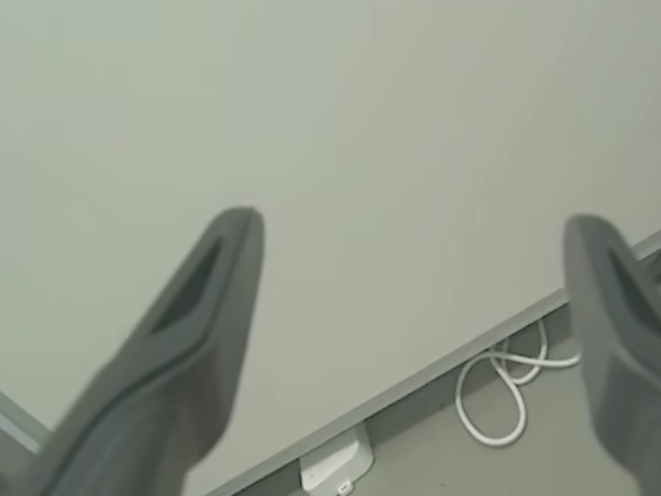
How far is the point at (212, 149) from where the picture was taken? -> 77.8 centimeters.
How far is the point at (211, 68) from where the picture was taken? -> 73.2 centimeters.
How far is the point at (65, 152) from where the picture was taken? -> 79.6 centimeters.
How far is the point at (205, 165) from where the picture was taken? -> 78.8 centimeters.
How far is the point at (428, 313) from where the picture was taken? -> 86.4 centimeters.
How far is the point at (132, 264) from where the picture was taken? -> 86.4 centimeters.
